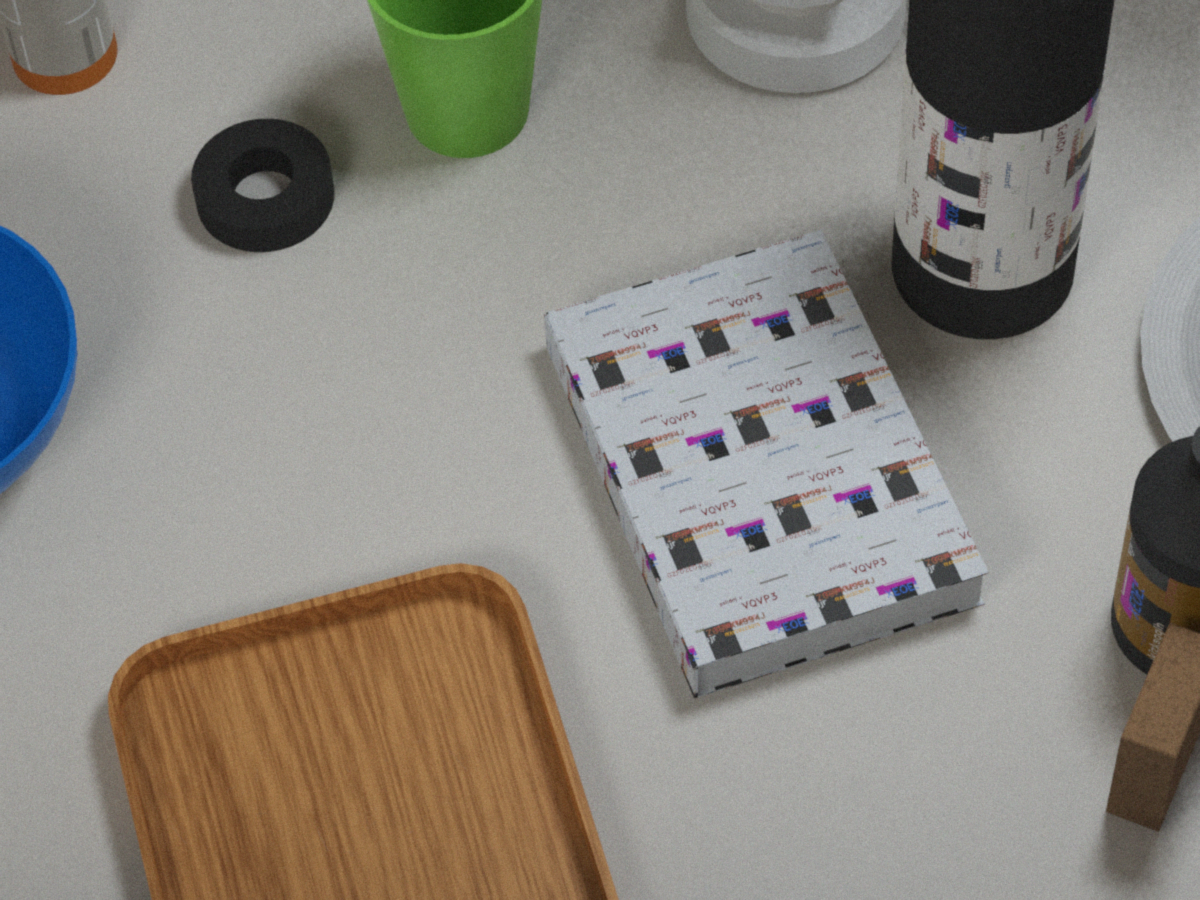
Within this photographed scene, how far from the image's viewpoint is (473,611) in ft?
4.97

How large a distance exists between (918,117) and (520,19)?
20.6 cm

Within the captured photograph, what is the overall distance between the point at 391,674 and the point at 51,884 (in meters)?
0.17

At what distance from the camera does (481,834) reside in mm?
1454

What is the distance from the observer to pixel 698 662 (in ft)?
4.82

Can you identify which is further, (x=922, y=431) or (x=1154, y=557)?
(x=922, y=431)

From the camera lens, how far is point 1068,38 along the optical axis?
141.8 cm

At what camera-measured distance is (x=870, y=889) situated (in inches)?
56.57

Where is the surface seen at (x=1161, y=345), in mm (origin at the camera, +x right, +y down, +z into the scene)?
(263, -49, 1572)

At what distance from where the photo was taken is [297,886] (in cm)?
144.3

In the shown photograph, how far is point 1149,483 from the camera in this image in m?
1.42

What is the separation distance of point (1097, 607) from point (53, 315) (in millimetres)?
499

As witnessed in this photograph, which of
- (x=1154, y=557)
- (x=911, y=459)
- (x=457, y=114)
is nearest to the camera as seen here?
(x=1154, y=557)

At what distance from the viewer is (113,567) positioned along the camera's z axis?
1538 mm

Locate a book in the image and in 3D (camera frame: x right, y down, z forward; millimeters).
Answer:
(762,463), at (74, 6, 1525)

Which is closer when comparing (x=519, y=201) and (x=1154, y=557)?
(x=1154, y=557)

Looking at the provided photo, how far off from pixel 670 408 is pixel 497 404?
0.293ft

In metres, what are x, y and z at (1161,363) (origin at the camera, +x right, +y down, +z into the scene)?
(0.262, -0.040, 1.566)
